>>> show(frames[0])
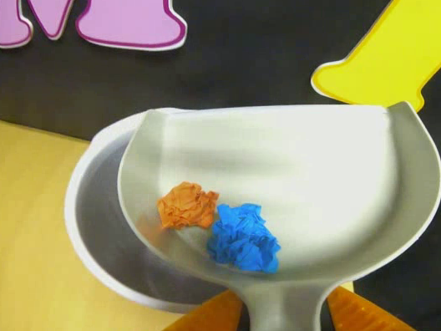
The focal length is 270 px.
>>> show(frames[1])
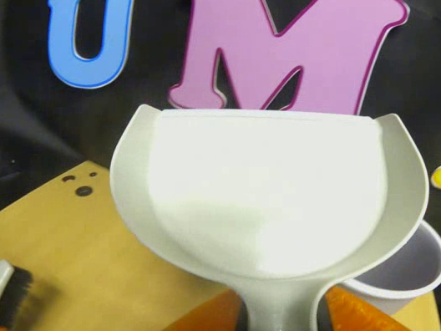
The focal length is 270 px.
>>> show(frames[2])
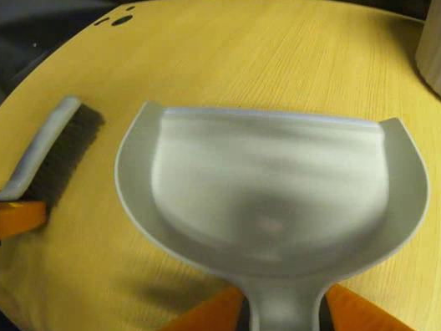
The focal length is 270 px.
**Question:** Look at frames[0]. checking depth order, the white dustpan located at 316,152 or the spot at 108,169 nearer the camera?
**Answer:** white dustpan located at 316,152

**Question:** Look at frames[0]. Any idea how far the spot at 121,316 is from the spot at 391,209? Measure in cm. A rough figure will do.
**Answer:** 39

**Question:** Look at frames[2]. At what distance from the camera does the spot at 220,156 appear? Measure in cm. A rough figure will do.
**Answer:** 19

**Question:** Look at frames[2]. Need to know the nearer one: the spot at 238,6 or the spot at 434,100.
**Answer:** spot at 434,100

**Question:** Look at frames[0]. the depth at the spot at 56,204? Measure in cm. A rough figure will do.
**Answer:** 44

